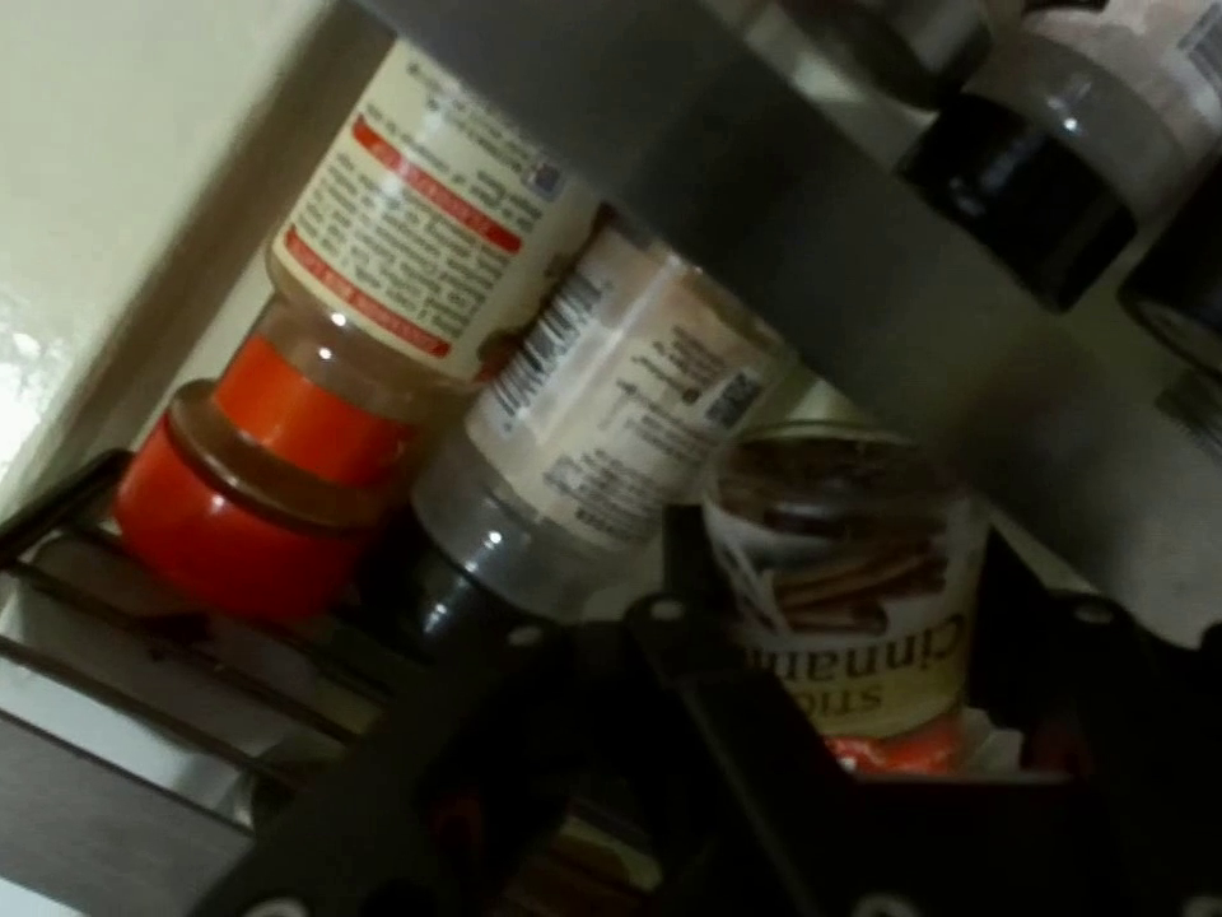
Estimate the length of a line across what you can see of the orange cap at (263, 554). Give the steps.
Real size ≈ 4.2 cm
Opposite edges: (125, 478), (338, 596)
Size in pixels = √((338 - 125)² + (596 - 478)²) = 244 px
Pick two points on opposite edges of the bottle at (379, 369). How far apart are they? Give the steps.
Real size ≈ 3.6 cm
Opposite edges: (270, 301), (454, 417)
Size in pixels = √((454 - 270)² + (417 - 301)²) = 218 px
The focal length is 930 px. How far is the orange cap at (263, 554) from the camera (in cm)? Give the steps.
Distance = focal length × real size / size in pixels = 930 × 4.2 / 244 = 16.0 cm
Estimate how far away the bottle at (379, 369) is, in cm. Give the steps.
Distance = focal length × real size / size in pixels = 930 × 3.6 / 218 = 15.4 cm
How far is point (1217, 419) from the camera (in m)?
0.195
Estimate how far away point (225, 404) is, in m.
0.160
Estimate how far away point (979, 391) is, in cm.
12.5
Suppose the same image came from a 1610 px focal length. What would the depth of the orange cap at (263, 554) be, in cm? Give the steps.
Distance = focal length × real size / size in pixels = 1610 × 4.2 / 244 = 27.7 cm
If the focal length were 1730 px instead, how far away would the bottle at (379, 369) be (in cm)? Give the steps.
Distance = focal length × real size / size in pixels = 1730 × 3.6 / 218 = 28.6 cm
